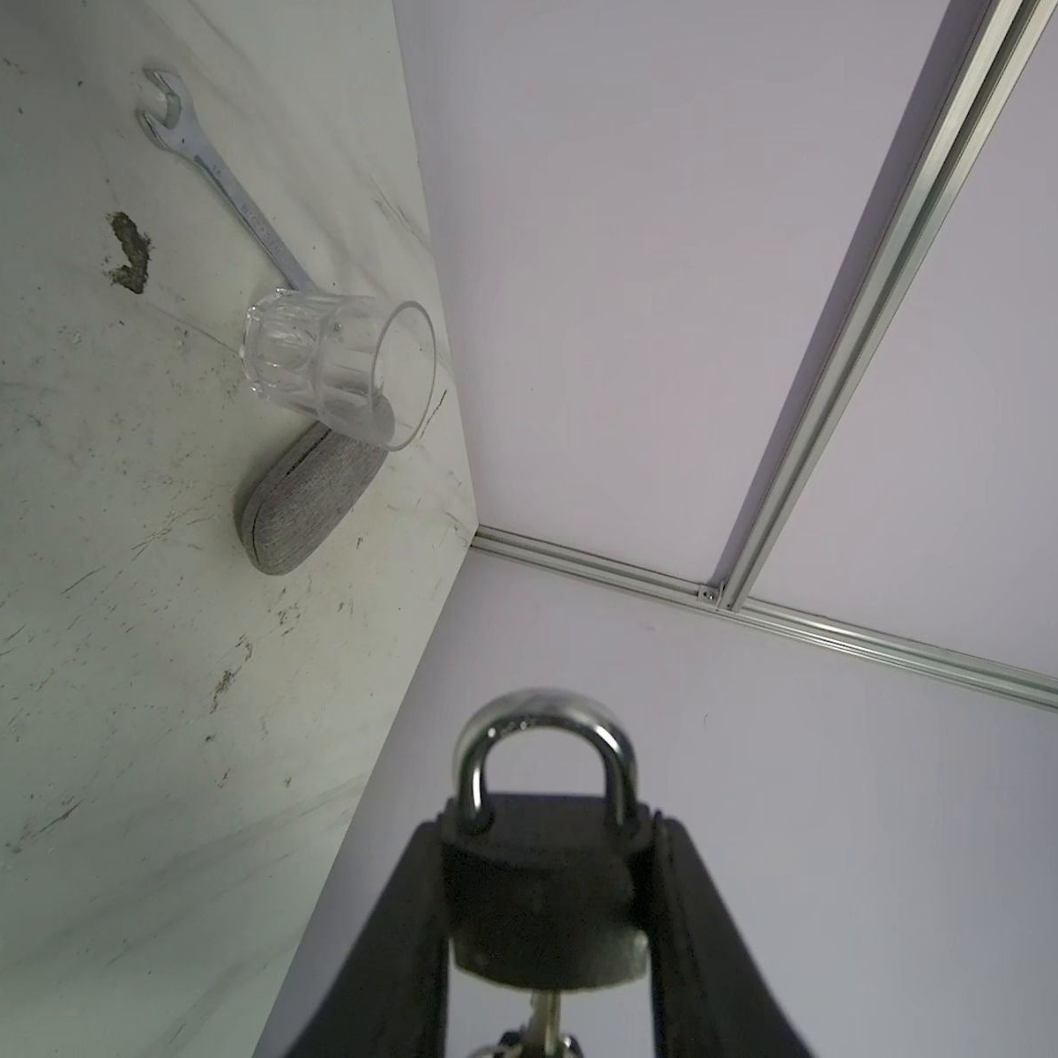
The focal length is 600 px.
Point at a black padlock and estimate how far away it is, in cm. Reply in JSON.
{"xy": [546, 857], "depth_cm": 8.8}
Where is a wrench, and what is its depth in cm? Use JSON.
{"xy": [175, 134], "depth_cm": 27.2}
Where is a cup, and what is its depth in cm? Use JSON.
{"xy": [340, 358], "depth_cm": 32.4}
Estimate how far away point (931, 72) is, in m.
0.372
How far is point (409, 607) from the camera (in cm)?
69.1
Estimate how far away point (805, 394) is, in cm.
57.7
